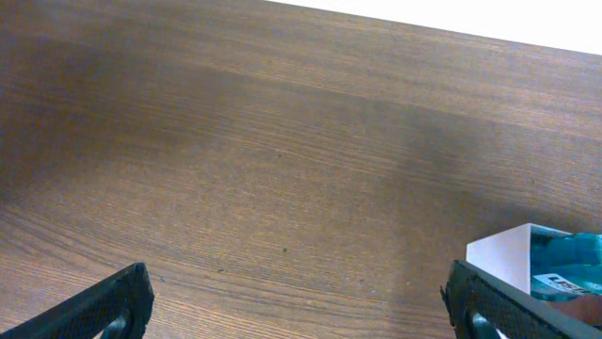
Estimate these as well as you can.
The straight-line distance between the gripper tips and the mouthwash bottle at pixel column 565, row 255 is 22 cm.
